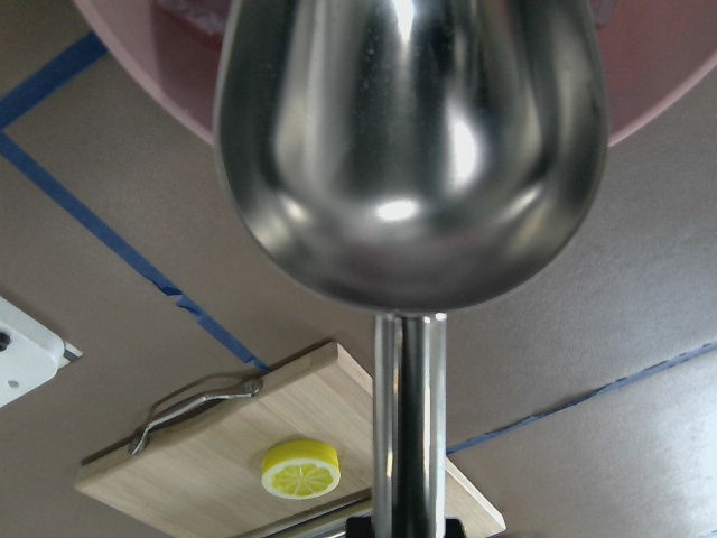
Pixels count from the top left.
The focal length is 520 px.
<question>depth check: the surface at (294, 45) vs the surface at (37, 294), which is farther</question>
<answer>the surface at (37, 294)</answer>
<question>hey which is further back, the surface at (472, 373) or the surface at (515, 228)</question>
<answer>the surface at (472, 373)</answer>
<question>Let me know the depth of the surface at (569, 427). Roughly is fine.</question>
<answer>roughly 450 millimeters</answer>
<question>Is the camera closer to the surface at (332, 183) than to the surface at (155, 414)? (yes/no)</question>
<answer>yes</answer>
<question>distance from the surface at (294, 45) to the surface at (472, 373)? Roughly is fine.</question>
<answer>roughly 313 millimeters</answer>
